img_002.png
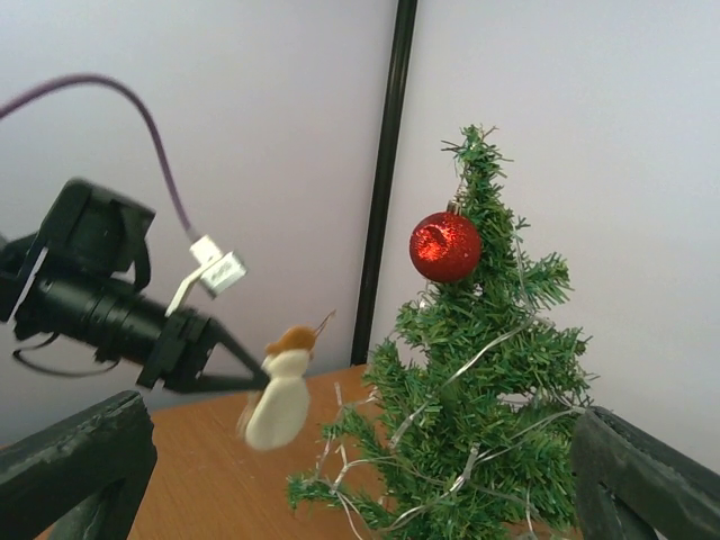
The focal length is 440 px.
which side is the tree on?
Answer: Right.
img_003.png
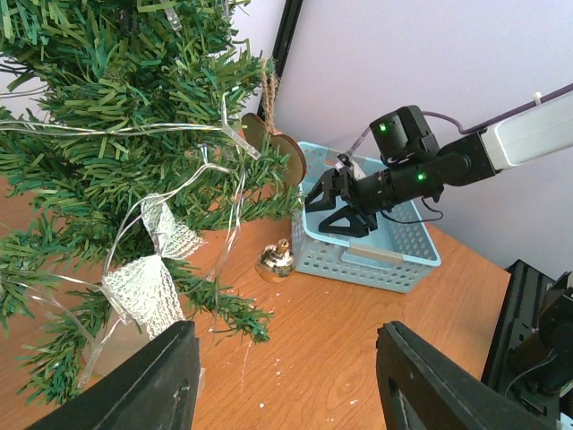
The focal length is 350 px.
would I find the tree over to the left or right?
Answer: Left.
